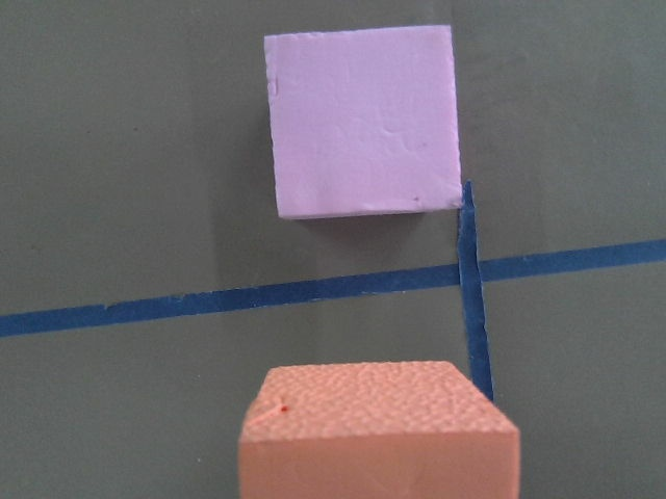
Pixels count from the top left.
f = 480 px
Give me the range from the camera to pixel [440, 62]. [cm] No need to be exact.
16 cm
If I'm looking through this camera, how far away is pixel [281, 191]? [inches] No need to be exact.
6 in
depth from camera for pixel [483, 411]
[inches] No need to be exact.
4 in
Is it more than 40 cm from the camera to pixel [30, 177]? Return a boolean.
false
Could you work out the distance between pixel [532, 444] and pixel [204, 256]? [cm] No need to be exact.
18 cm
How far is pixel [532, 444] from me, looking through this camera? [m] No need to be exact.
0.23 m
